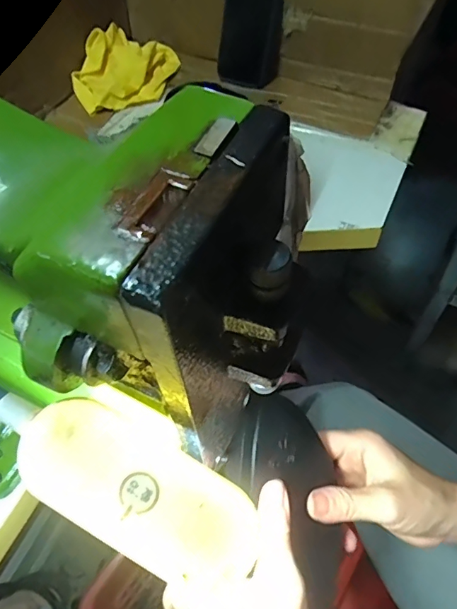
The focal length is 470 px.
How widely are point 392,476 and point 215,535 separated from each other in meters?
0.226

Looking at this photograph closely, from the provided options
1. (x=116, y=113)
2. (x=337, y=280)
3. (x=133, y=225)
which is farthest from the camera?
(x=337, y=280)

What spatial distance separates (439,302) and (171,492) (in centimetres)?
89.9

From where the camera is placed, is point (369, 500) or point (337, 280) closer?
point (369, 500)

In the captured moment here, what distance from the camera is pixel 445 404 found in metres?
1.170

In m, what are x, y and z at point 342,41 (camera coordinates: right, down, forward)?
(0.165, -0.380, 0.677)

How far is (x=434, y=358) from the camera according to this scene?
110.1 cm

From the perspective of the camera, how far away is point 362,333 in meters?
1.253

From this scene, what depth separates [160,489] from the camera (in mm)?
146

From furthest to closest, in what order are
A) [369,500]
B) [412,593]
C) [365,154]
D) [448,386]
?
[448,386] → [365,154] → [412,593] → [369,500]

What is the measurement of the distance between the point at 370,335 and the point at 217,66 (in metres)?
0.786

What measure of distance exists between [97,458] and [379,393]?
1.153 meters

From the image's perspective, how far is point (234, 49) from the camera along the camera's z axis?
0.725 m

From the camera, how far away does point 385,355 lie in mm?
1234

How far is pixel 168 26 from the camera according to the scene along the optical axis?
0.777m

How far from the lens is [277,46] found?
2.360 ft

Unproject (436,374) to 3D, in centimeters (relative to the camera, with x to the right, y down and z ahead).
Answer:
(51.6, 17.3, 116.7)

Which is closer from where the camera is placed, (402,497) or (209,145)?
(209,145)

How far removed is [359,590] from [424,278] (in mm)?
862

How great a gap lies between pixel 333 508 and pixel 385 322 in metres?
1.044

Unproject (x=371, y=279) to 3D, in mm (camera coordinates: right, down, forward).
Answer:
(399, -70, 1313)

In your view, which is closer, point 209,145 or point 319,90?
point 209,145

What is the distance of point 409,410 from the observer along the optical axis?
1.198m
